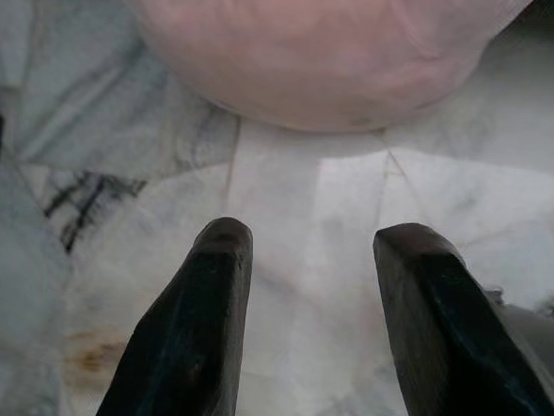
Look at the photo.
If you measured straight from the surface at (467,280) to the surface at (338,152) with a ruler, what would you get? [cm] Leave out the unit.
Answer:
58.9
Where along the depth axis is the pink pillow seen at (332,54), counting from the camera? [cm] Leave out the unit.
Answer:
37.4
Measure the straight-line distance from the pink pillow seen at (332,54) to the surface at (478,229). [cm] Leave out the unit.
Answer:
40.1
